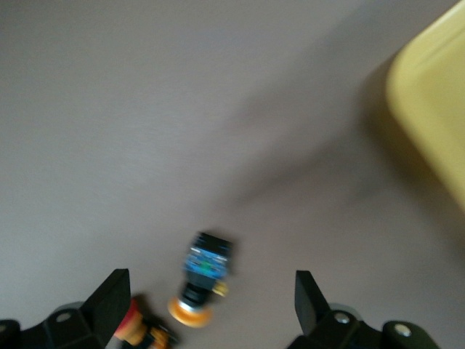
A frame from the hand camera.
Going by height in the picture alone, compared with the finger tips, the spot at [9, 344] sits lower.
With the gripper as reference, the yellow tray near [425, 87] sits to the right.
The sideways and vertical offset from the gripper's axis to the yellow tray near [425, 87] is 6.3 inches right and 4.8 inches up.
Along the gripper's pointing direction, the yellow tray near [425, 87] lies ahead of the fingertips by 2.7 inches.
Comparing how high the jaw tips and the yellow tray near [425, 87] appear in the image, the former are lower.
